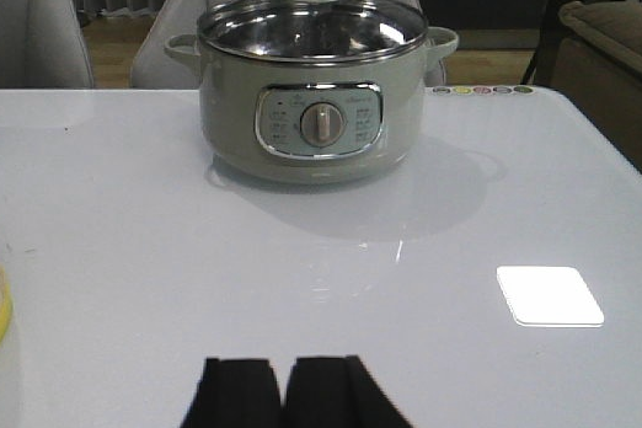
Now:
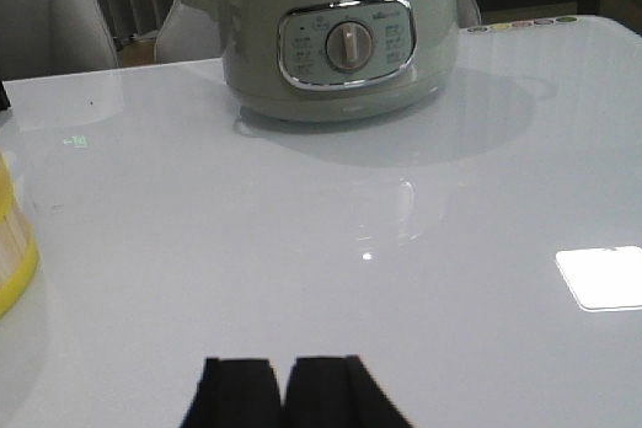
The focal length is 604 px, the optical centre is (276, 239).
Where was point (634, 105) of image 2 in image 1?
[571, 196]
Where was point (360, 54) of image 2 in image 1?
[332, 132]
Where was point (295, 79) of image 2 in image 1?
[270, 147]
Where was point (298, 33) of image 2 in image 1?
[275, 107]
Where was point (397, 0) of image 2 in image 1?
[370, 87]
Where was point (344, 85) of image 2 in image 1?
[315, 157]
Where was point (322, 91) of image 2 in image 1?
[294, 159]
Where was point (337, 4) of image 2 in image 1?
[314, 86]
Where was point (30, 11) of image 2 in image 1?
[6, 17]
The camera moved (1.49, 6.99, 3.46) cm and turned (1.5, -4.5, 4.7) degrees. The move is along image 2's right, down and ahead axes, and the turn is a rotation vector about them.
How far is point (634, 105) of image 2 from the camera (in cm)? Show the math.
In image 1: (571, 196)
Lens distortion: small
With the camera's turn undone = (571, 196) rotated by (-1.5, 4.5, -4.7) degrees = (627, 183)
Parallax in y = 183 − 105 = 78 px
Pixels from centre = 183 − 239 = -56 px
Depth = (focal length × move down − pixels from centre × move ahead) / parallax = (604 × 6.99 − (-56) × 3.46) / 78 = (4221.96 − (-193.76)) / 78 = 4415.72 / 78 = 56.6 cm
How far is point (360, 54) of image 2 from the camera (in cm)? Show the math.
In image 1: (332, 132)
Lens distortion: small
With the camera's turn undone = (332, 132) rotated by (-1.5, 4.5, -4.7) degrees = (371, 141)
Parallax in y = 141 − 54 = 87 px
Pixels from centre = 141 − 239 = -98 px
Depth = (focal length × move down − pixels from centre × move ahead) / parallax = (604 × 6.99 − (-98) × 3.46) / 87 = (4221.96 − (-339.08)) / 87 = 4561.04 / 87 = 52.4 cm
